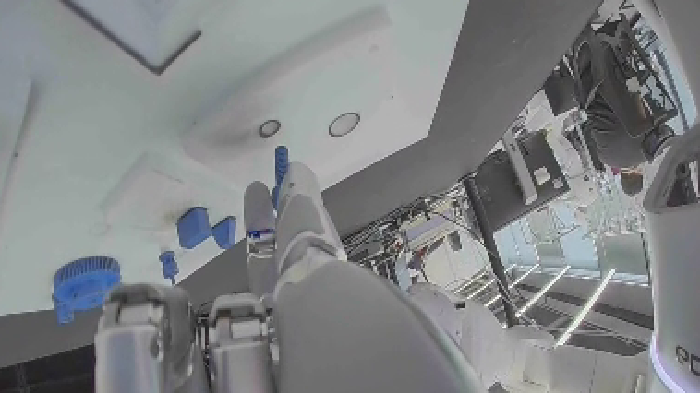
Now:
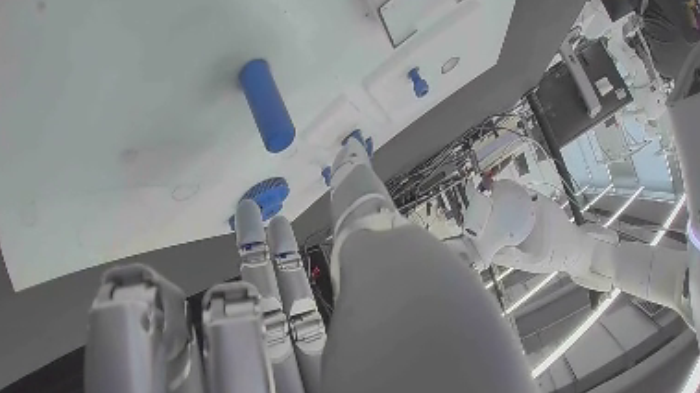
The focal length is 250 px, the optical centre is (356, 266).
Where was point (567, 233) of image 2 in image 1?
[499, 342]
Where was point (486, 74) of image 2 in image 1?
[415, 147]
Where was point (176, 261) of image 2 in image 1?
[12, 324]
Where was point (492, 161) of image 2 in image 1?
[423, 241]
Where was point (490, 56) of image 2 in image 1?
[417, 122]
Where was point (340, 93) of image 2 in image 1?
[137, 155]
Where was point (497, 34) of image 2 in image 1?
[427, 88]
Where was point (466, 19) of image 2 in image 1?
[365, 44]
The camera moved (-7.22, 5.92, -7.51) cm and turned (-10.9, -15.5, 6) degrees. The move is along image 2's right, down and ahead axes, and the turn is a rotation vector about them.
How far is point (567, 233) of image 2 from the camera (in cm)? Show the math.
Same point in image 1: (499, 342)
Lens distortion: too large to triangulate
Depth ≈ 36.5 cm
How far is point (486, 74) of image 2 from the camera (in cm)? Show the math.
Same point in image 1: (415, 147)
Lens distortion: too large to triangulate
Depth ≈ 29.6 cm
